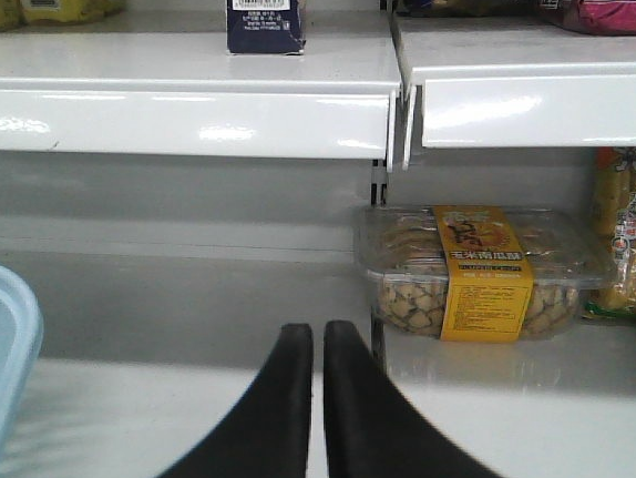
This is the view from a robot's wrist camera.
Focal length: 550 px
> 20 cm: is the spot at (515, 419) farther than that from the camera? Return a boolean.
True
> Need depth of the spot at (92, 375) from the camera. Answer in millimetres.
514 mm.
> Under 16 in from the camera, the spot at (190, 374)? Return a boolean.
False
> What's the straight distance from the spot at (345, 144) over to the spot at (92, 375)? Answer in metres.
0.386 m.
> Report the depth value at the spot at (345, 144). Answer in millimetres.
247 mm.
